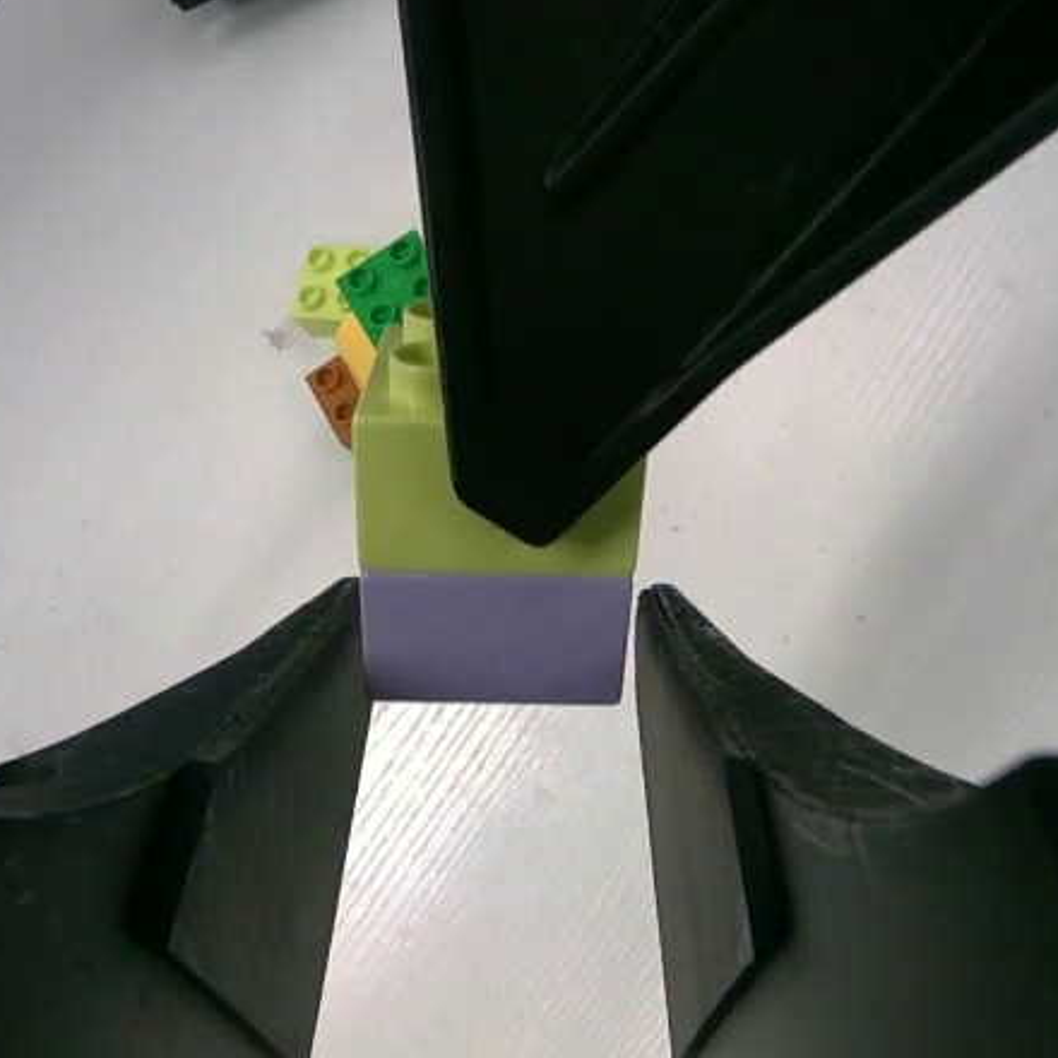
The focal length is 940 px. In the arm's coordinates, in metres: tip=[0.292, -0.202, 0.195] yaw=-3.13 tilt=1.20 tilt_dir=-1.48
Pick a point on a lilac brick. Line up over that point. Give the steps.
Lilac brick: pixel (496, 640)
Where the gripper would land: (499, 602)
Gap right in the image ≈ 0.008 m
Gap up in the image ≈ -0.012 m
Image right, in the arm's axes = (cos(yaw), sin(yaw)) = (cos(-3.13), sin(-3.13)) = (-1.000, -0.012)
Image up, in the arm's axes = (-sin(yaw), cos(yaw)) = (0.012, -1.000)
Move = gap right * image right + gap up * image up = 0.008 * (-1.000, -0.012) + (-0.012) * (0.012, -1.000) = (-0.008, 0.012) m
Target = tip + move = (0.292, -0.202) + (-0.008, 0.012) = (0.284, -0.190) m
Distance to move = sqrt((-0.008)^2 + 0.012^2) = 0.014 m
Already lined up (within 0.02 m)? 0.014 < 0.02, so yes
